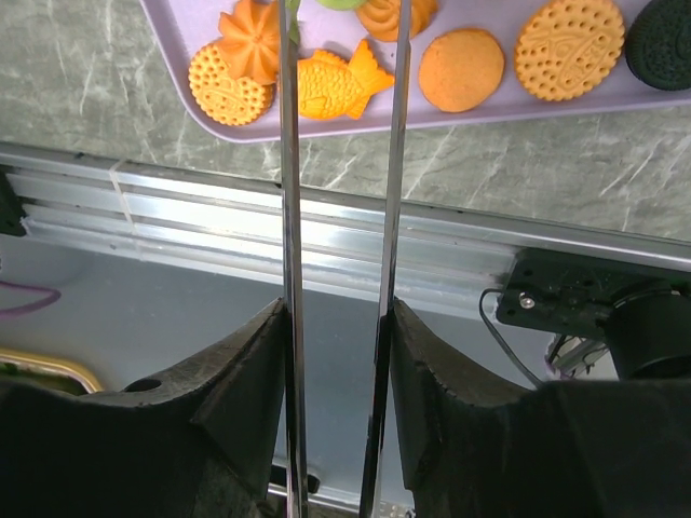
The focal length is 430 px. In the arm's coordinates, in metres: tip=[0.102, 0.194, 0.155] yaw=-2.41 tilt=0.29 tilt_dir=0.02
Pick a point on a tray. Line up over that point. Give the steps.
Tray: pixel (186, 24)
Going straight down, the gripper lands at: (399, 137)
Offset right in the picture ≈ -0.124 m
Offset up in the picture ≈ 0.059 m
Picture right, in the arm's axes = (cos(yaw), sin(yaw)) = (cos(-2.41), sin(-2.41)) = (-0.744, -0.668)
Picture up, in the arm's axes = (-sin(yaw), cos(yaw)) = (0.668, -0.744)
Move = offset right * picture right + offset up * picture up = -0.124 * (-0.744, -0.668) + 0.059 * (0.668, -0.744) = (0.132, 0.039) m
Goal = tip + move = (0.102, 0.194) + (0.132, 0.039) = (0.234, 0.233) m
Length of the move = sqrt(0.132^2 + 0.039^2) = 0.138 m
Lined up before moving (within 0.02 m)? 0.138 >= 0.02, so no
